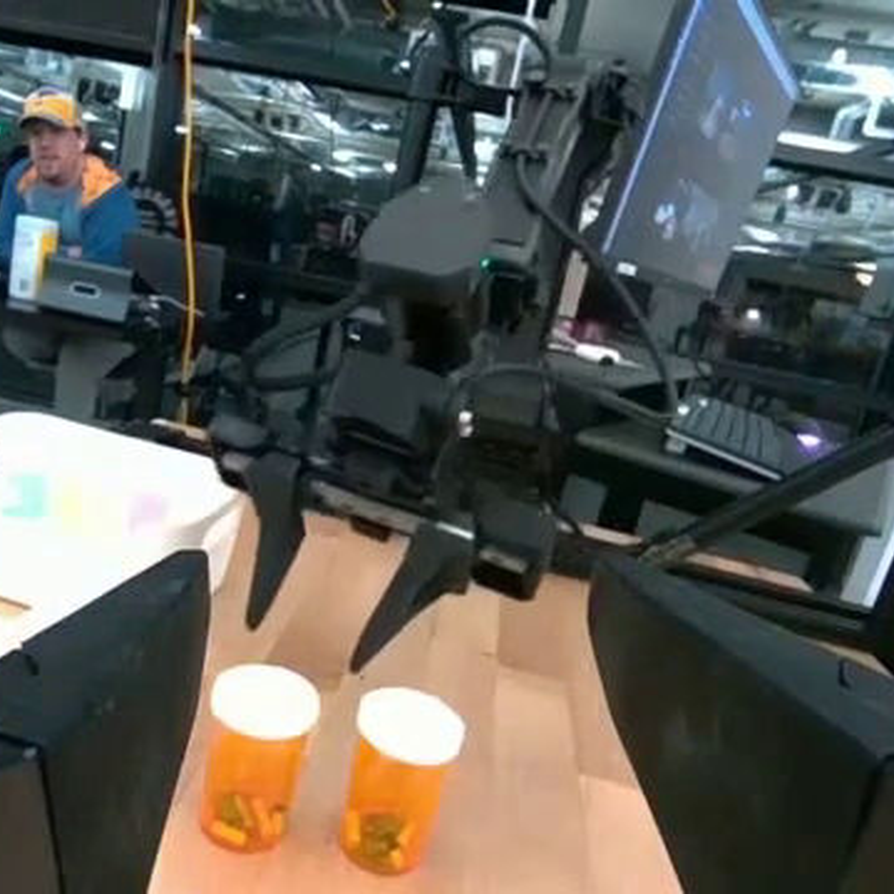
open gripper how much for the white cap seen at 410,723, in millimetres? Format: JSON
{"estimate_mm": 46}
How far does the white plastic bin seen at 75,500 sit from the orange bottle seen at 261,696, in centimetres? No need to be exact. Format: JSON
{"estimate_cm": 31}
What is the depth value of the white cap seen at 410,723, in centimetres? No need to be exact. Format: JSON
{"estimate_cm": 35}
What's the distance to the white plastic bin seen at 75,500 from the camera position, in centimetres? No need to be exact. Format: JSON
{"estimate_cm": 60}
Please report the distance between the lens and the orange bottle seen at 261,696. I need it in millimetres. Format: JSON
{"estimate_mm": 345}
